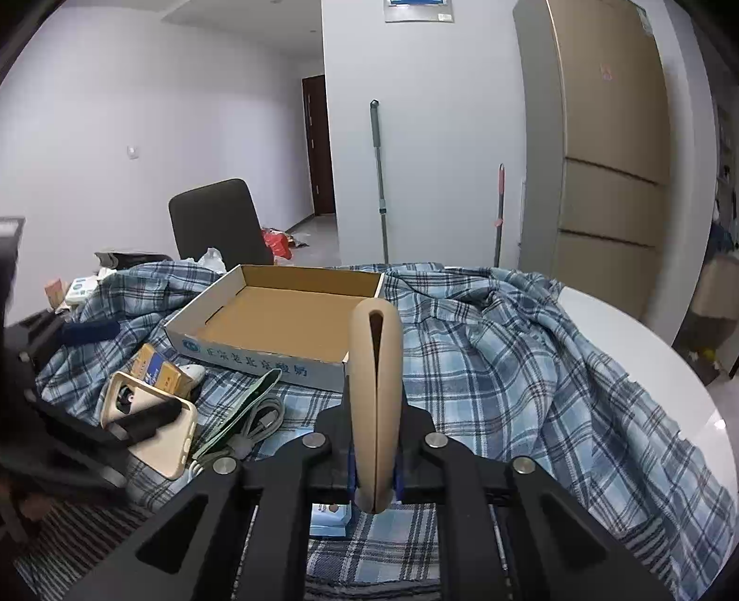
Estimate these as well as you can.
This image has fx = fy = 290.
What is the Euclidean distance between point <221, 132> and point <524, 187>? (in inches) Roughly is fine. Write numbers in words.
Ninety-six inches.
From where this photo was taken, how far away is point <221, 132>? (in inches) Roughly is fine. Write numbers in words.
Eighty inches.
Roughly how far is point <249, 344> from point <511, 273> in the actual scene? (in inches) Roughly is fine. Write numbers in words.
Fourteen inches.
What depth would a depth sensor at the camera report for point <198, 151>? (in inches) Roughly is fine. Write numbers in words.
Seventy-two inches.
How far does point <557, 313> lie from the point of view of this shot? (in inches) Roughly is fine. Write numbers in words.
Eleven inches.
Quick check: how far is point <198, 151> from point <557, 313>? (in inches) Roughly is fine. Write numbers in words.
One hundred inches.
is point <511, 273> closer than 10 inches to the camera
No.
